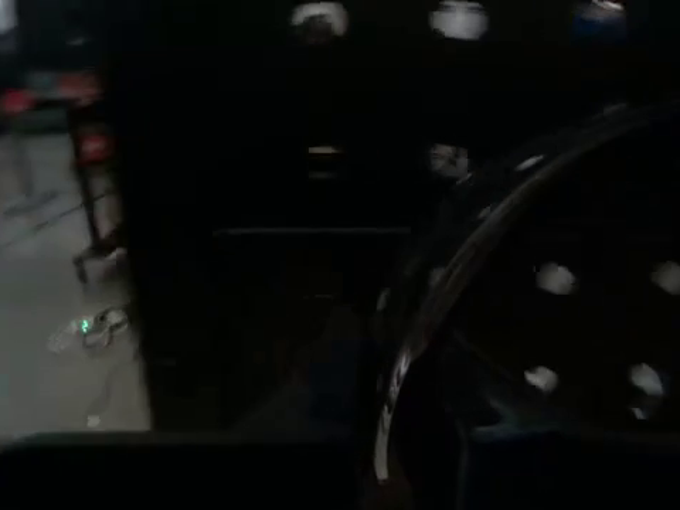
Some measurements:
Of the spot at (145, 54) and the spot at (247, 377), the camera is closer to the spot at (145, 54).
The spot at (89, 309) and the spot at (247, 377) sit about 2243 millimetres from each other.
The picture puts the spot at (94, 442) at a depth of 34 millimetres.
The spot at (298, 387) is at a depth of 70 millimetres.
From the viewpoint of this photo, the spot at (357, 342) is 89 millimetres away.
Seen from the camera, the spot at (299, 37) lies at a depth of 102 millimetres.
Measured point to point, the spot at (94, 442) and the spot at (145, 54) are 94 millimetres apart.
